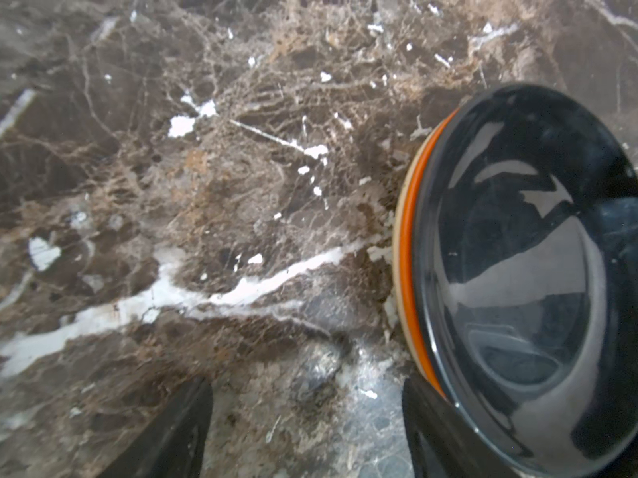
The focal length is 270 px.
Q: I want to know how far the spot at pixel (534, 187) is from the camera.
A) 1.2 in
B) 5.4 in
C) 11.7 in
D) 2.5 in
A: B)
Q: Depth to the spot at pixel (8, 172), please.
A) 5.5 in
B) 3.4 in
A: B)
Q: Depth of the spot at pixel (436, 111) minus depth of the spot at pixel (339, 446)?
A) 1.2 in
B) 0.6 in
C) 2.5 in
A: A)
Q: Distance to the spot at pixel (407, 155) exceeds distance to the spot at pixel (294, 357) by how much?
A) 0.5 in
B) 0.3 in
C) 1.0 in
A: C)
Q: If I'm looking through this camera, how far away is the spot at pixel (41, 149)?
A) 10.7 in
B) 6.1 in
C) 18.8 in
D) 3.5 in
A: D)
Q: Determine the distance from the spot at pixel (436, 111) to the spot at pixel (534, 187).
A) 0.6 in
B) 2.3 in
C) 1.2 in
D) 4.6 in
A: B)
